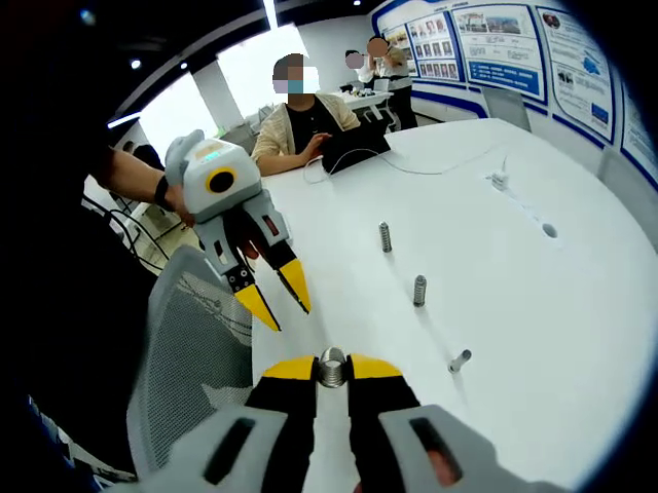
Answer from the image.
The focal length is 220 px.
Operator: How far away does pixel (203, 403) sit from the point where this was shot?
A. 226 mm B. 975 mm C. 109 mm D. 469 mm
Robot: A
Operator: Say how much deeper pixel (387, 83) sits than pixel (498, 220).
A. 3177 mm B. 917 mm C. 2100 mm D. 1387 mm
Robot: D
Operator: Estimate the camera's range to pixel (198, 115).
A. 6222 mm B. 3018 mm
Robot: B
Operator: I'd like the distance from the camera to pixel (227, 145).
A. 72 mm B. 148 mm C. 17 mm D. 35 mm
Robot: B
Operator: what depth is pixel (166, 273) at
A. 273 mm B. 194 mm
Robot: A
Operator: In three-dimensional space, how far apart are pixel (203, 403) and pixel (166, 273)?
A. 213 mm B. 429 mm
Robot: A
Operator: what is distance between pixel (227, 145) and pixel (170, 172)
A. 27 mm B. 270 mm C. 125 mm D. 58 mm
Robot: D
